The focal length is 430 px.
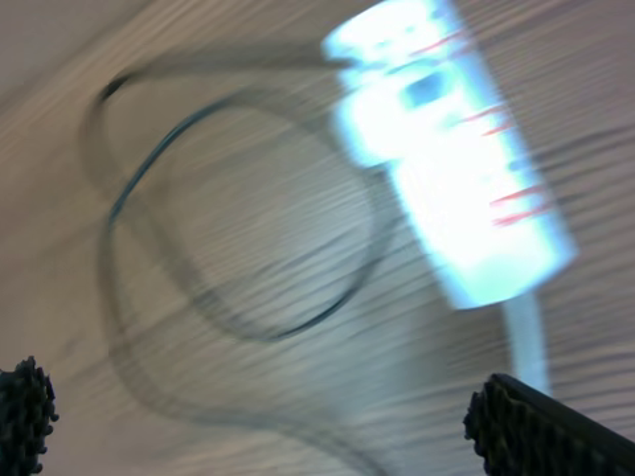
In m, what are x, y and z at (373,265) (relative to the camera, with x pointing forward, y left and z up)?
(0.310, -0.039, -0.019)

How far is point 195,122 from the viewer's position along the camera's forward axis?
34.9 cm

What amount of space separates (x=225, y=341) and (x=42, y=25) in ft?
1.028

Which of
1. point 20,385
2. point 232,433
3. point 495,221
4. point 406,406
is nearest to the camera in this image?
point 20,385

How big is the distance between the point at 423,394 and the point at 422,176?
0.147 metres

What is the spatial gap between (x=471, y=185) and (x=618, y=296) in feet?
0.362

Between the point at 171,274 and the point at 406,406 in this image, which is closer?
the point at 406,406

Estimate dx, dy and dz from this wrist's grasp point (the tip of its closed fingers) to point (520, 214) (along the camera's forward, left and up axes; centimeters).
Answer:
(17.3, -13.0, 4.8)

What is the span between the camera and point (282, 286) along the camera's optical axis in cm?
32.6

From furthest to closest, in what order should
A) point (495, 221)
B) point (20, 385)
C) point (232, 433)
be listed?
point (232, 433) > point (495, 221) > point (20, 385)

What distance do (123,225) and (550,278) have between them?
32.8 cm

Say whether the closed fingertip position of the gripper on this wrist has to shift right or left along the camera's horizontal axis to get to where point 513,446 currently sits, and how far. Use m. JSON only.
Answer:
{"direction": "right", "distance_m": 0.049}

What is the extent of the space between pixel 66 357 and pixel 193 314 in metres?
0.141

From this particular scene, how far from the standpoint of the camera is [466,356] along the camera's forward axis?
29.4cm

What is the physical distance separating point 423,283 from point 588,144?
132 millimetres

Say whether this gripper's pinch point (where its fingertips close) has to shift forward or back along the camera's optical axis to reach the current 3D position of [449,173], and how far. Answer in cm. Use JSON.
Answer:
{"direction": "forward", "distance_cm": 18.2}

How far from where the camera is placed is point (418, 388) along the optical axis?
0.986 ft

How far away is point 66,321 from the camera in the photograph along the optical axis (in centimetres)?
37.4

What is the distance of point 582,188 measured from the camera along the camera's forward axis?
282mm

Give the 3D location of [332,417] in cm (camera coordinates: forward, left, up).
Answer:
(31.3, -1.0, -13.0)

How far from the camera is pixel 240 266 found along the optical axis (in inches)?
13.17

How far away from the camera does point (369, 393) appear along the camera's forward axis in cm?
30.8

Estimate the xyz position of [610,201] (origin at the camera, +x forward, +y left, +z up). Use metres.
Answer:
(0.279, -0.177, 0.022)

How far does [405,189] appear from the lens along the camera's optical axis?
28.2cm

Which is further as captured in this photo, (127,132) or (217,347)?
(127,132)

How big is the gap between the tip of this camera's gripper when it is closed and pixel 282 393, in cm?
24.4

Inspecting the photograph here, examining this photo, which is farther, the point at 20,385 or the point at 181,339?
the point at 181,339
